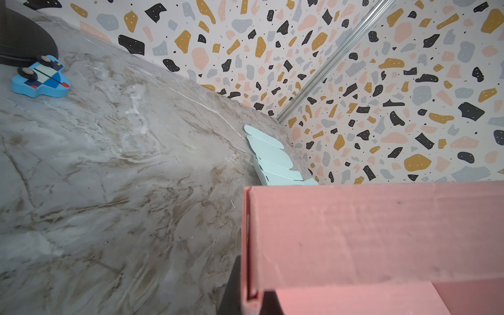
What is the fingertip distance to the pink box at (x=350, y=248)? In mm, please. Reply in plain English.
Straight-line range from the fingertips to the pink box at (x=350, y=248): 56mm.
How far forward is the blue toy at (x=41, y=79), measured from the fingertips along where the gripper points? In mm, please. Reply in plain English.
Counting only the direction the gripper points, the blue toy at (x=41, y=79) is ahead of the jaw tips by 204mm.
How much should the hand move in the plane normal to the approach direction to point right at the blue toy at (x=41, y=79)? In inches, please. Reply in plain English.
Aligning the claw with the blue toy at (x=41, y=79) in the end effector's frame takes 10.9in left and 3.1in up.
